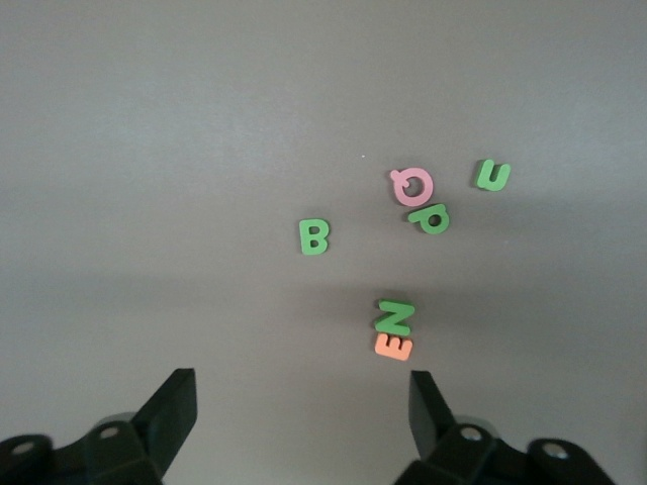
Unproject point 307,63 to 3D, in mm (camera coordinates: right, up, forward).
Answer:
(-16, 152, 323)

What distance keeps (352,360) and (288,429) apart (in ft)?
0.326

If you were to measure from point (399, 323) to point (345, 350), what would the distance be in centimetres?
5.8

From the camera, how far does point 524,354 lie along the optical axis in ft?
1.201

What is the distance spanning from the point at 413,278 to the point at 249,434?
22.9cm

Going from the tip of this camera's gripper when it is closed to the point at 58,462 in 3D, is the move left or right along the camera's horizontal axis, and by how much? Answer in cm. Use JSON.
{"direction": "left", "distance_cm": 6.0}

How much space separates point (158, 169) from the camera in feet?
1.129

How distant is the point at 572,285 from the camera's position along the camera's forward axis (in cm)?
35.1

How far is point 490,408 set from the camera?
37.8 centimetres

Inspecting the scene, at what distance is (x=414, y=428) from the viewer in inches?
5.62

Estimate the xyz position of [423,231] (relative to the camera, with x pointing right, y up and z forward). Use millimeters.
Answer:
(85, 13, 347)

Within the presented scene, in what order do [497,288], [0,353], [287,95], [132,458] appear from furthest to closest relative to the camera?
[0,353]
[497,288]
[287,95]
[132,458]

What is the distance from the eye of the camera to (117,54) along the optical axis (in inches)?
12.85

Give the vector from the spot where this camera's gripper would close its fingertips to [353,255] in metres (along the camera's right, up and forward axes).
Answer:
(0.034, 0.055, 0.189)

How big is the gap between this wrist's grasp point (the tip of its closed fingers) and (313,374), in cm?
22.2

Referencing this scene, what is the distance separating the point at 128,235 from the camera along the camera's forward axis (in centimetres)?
35.7

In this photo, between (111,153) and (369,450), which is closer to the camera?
(111,153)

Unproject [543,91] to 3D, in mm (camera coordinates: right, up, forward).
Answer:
(179, 128, 320)

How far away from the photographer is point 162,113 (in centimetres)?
33.5

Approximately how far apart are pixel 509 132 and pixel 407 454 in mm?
319

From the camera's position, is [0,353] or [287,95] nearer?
[287,95]

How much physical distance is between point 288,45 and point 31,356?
0.384m

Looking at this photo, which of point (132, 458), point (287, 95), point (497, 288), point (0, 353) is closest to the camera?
point (132, 458)

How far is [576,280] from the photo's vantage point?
35.0cm

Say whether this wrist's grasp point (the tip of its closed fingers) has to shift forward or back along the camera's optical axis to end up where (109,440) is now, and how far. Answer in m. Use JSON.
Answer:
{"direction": "back", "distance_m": 0.061}

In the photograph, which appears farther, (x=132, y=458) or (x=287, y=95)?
(x=287, y=95)

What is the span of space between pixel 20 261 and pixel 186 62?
0.798 ft
